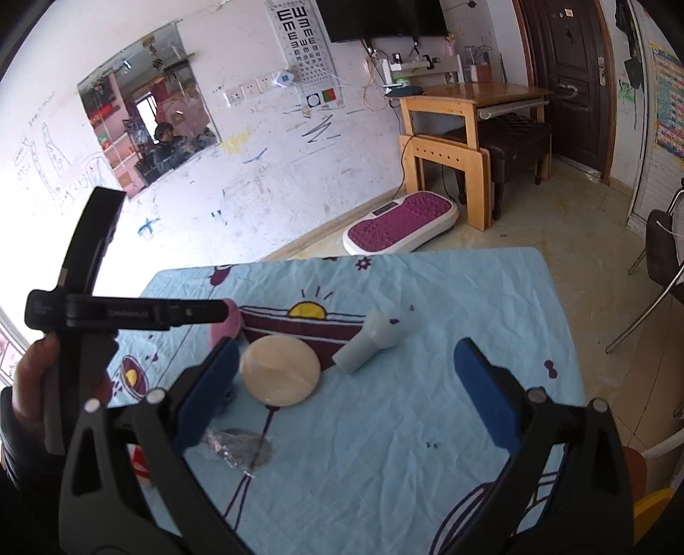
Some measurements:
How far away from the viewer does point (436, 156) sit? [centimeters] Roughly 136.6 centimeters.
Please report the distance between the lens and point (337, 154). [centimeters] 145.2 centimeters, roughly.
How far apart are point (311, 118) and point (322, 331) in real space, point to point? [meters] approx 1.377 meters
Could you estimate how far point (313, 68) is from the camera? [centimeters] That's 109.8 centimeters.
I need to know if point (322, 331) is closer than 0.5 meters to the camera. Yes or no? Yes.
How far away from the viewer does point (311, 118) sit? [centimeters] Roughly 126.4 centimeters from the viewpoint.
